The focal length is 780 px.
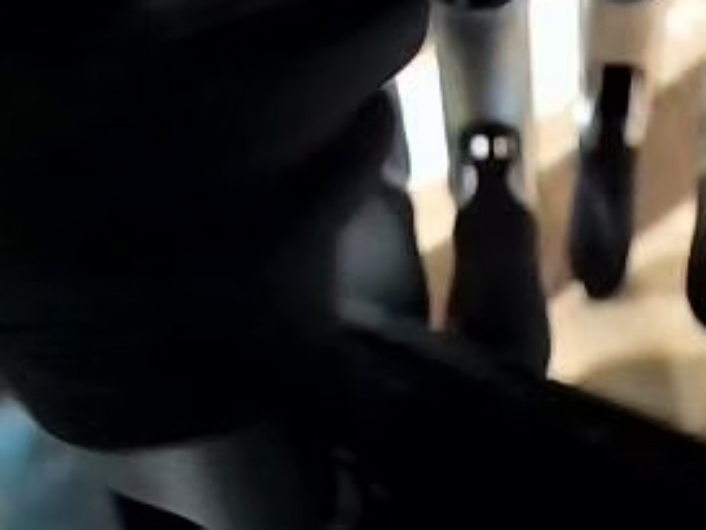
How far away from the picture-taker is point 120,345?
0.233 ft

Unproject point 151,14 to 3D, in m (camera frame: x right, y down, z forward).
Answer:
(-0.013, -0.016, 0.053)

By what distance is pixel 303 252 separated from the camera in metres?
0.07

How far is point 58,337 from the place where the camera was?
2.72 inches

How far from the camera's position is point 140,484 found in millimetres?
84

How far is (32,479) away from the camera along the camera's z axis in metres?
0.20

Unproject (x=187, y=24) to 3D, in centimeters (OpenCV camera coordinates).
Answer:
(-1.1, -1.6, 5.5)

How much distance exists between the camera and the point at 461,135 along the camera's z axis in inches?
5.37

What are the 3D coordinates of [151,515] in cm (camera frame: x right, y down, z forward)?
(-2.1, 2.7, 9.2)

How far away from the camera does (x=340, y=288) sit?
0.08 meters

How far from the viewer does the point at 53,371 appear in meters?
0.07

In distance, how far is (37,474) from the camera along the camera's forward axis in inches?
7.95
